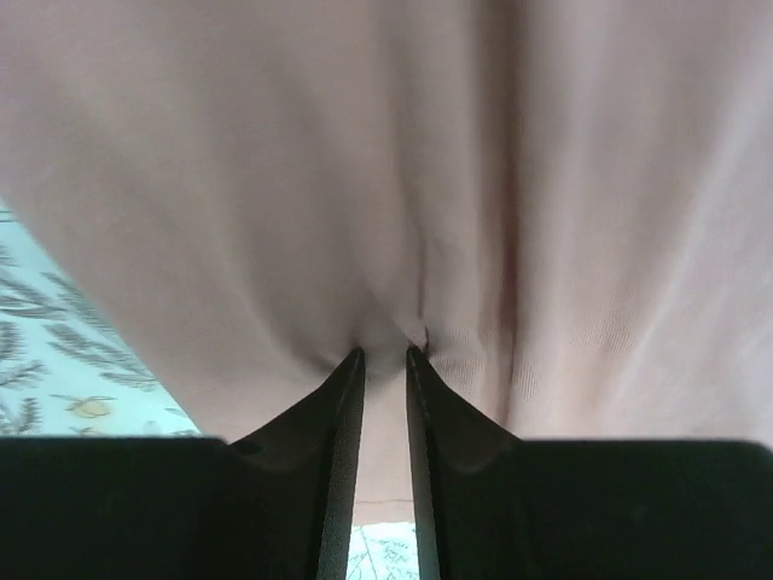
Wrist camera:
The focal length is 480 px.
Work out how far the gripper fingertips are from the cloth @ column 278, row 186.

roughly 6.2 centimetres

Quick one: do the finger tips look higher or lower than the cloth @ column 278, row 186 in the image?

lower

